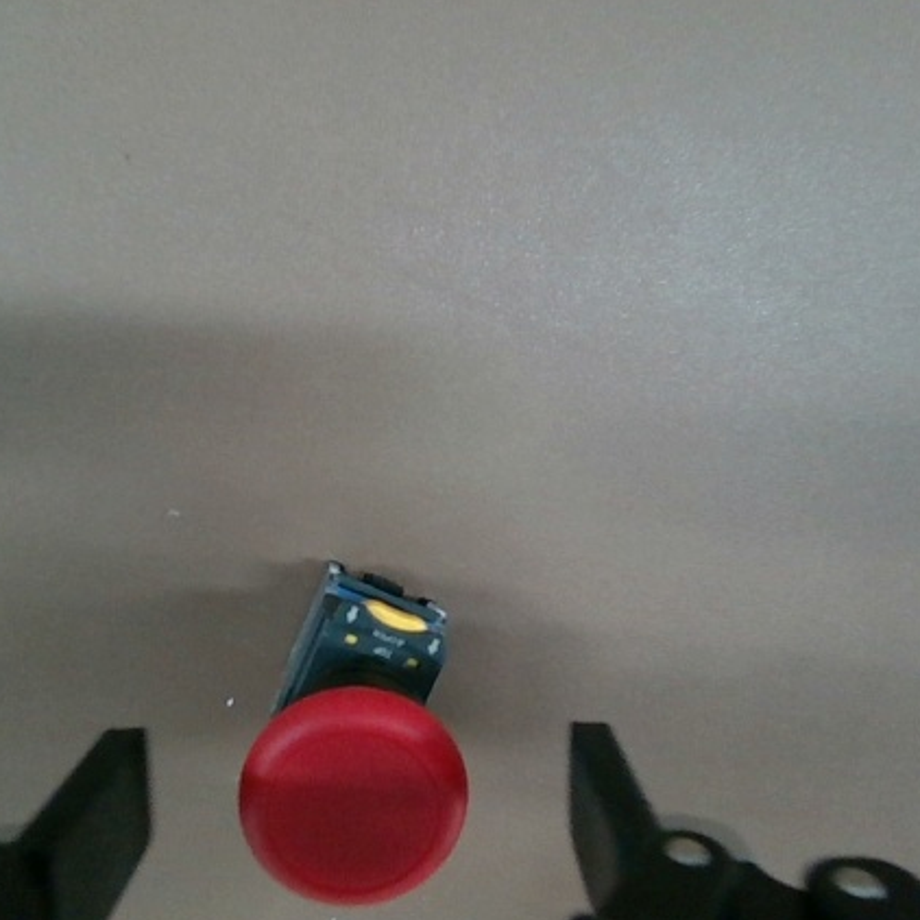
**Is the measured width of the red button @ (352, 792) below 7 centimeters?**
Yes

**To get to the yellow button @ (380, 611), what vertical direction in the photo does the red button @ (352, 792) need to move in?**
up

